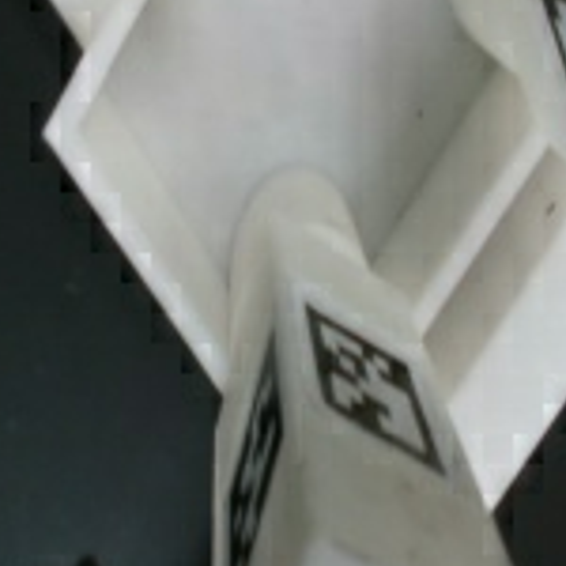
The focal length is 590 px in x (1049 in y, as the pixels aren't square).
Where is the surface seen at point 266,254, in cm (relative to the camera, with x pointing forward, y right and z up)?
(11.7, -0.3, 0.3)

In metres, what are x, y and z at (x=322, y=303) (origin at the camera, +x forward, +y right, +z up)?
(0.104, 0.007, -0.002)

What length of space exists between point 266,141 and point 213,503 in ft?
0.20

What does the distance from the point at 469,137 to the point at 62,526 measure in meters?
0.12

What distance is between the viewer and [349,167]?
14.7 centimetres

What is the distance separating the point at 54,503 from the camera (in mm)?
161

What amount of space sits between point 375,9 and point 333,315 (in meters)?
0.06

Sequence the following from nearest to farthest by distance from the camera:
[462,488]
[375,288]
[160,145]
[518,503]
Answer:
[462,488]
[375,288]
[160,145]
[518,503]

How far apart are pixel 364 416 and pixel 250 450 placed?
0.02 meters

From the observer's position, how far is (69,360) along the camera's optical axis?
0.15m

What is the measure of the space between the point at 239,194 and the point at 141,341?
0.03 m

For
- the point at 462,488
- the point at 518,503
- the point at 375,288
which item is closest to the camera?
the point at 462,488

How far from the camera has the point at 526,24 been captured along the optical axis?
0.11 meters

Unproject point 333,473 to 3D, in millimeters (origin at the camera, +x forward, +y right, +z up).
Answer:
(73, 6, -13)

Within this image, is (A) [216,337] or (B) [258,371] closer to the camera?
(B) [258,371]

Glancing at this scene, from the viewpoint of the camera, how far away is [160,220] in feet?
0.43

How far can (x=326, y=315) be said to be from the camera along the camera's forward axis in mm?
102

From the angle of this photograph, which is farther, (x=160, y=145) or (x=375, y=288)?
(x=160, y=145)

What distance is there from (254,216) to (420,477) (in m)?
0.07

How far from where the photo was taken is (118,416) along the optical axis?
0.16 m

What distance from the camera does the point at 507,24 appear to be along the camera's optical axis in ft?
0.38

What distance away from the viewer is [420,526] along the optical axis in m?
0.07

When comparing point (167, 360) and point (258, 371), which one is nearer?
point (258, 371)
